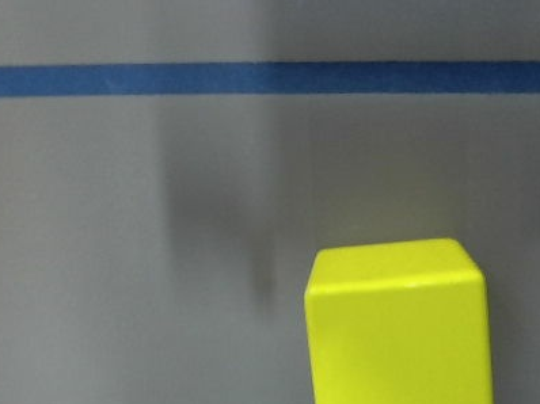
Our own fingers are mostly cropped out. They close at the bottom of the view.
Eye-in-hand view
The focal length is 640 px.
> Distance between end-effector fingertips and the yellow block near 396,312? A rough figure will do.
Roughly 2 cm
